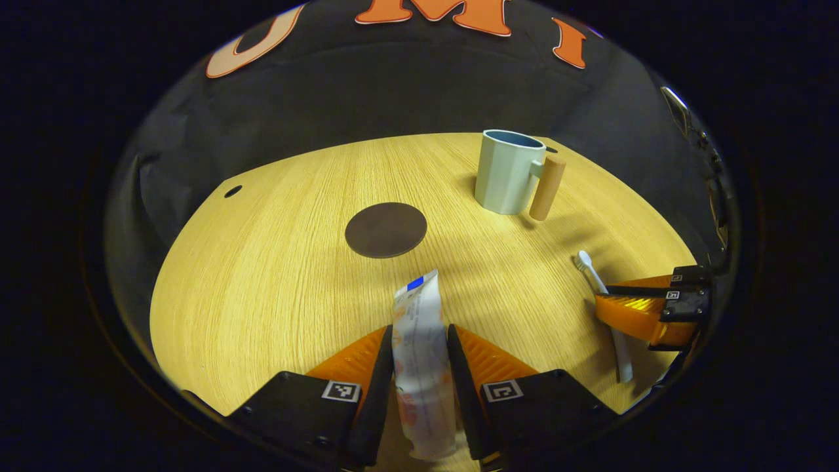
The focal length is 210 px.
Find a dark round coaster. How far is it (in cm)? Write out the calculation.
Position in the image: (385, 228)
Endpoints: (345, 235), (426, 224)
Span in the image = √((426 − 345)² + (235 − 224)²) = 82 px
Physical span ≈ 9.1 cm
Distance = focal length × physical span / span in the image = 210 × 9.1 / 82 = 23.3 cm
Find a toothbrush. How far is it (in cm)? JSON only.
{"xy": [581, 259], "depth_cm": 17.6}
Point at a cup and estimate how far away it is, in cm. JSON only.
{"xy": [514, 164], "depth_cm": 18.6}
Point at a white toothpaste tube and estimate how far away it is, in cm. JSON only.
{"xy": [421, 353], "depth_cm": 10.7}
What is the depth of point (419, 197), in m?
0.272
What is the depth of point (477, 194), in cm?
25.8
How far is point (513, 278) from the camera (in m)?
0.181
